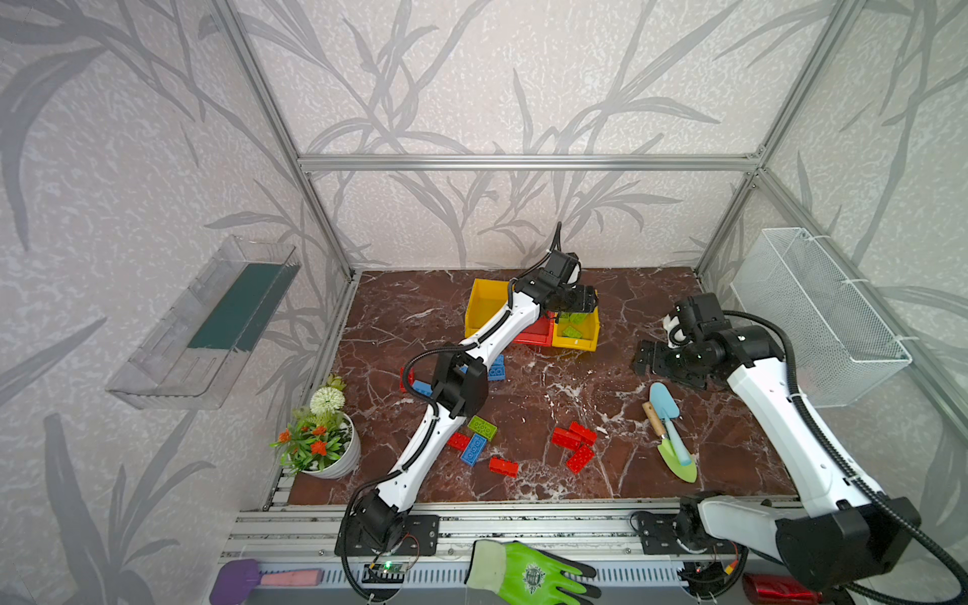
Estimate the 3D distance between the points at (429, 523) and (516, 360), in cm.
43.1
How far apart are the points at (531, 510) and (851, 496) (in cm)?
57.8
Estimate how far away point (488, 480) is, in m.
0.821
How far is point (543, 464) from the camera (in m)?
0.844
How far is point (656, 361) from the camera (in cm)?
68.2
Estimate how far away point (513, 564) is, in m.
0.708
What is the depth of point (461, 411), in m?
0.658
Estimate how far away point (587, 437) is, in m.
0.856
